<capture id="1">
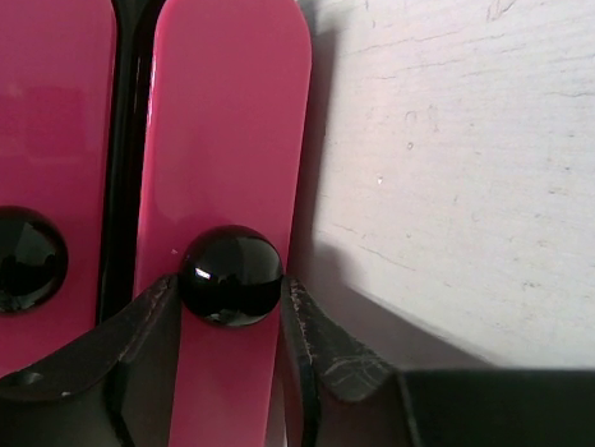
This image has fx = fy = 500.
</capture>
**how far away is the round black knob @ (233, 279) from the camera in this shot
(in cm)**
13.3

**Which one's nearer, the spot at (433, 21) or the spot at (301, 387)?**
spot at (301, 387)

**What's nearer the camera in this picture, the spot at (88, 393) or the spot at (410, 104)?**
spot at (88, 393)

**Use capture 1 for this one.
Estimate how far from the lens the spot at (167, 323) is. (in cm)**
12.2

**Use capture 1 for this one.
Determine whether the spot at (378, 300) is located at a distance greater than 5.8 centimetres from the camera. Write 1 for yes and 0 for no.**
1

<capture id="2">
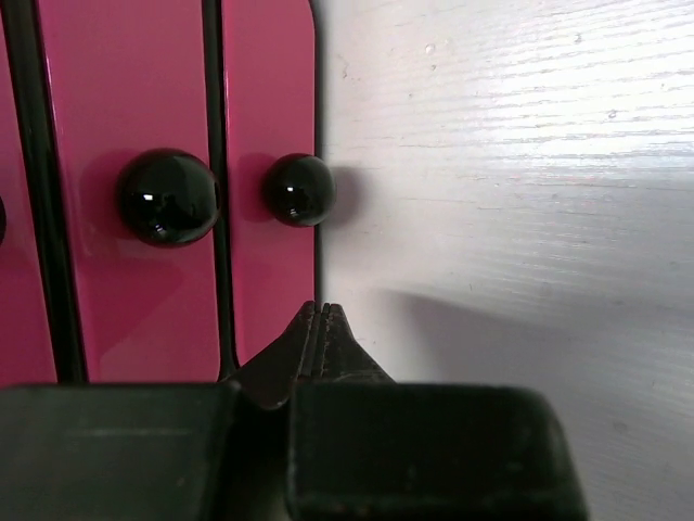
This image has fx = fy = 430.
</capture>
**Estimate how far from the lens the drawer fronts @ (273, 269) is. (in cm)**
18.6

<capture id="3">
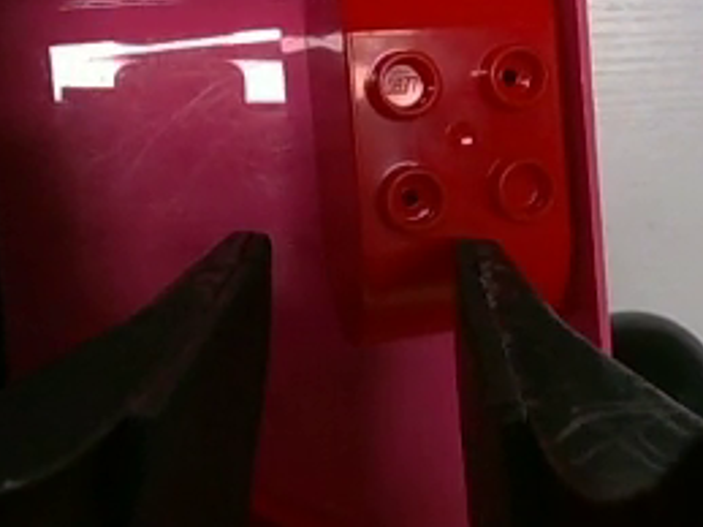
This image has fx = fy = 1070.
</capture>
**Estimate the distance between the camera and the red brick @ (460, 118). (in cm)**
14.9

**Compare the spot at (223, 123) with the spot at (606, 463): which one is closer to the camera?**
spot at (606, 463)

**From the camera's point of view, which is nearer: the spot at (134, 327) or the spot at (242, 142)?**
spot at (134, 327)

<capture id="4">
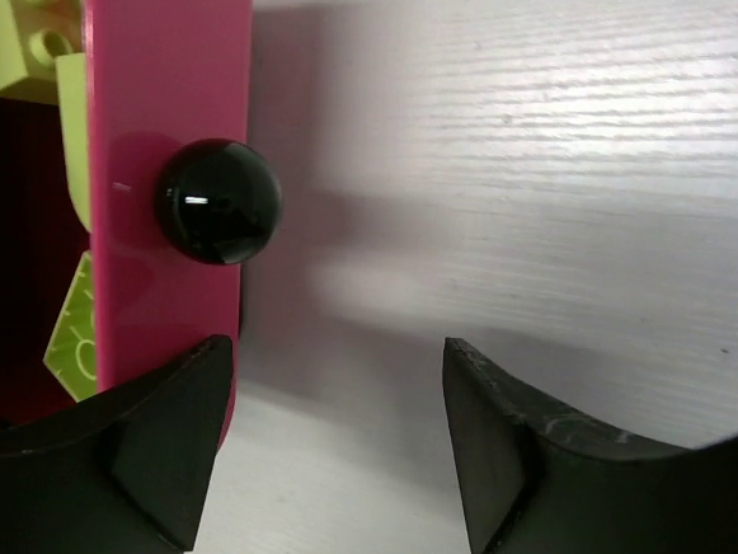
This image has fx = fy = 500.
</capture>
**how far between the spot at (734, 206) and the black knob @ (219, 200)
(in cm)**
14.9

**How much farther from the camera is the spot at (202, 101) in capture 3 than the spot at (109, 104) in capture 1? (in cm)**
2.5

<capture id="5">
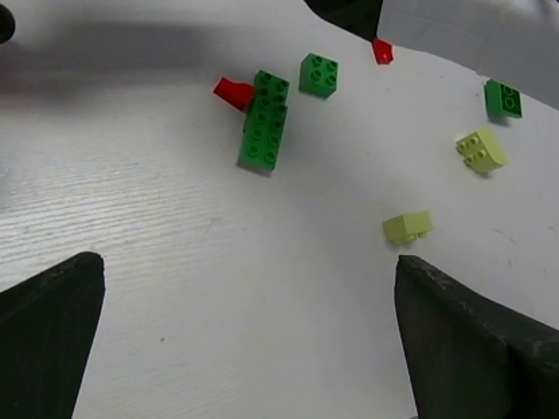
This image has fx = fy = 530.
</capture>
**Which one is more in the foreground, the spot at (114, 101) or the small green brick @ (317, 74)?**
spot at (114, 101)

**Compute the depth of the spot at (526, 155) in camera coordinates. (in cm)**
62.9

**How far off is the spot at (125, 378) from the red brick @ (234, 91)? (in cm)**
25.4

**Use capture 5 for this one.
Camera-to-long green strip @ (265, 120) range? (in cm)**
46.4

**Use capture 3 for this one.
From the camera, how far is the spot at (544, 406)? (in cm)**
8.8

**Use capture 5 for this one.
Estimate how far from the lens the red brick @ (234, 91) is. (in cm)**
46.8

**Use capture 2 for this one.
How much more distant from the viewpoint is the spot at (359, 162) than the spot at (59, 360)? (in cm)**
7.5

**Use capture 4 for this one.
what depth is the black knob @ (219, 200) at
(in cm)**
12.6

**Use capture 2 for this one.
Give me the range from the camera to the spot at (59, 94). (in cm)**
11.3

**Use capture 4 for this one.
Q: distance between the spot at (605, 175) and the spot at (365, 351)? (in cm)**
11.4

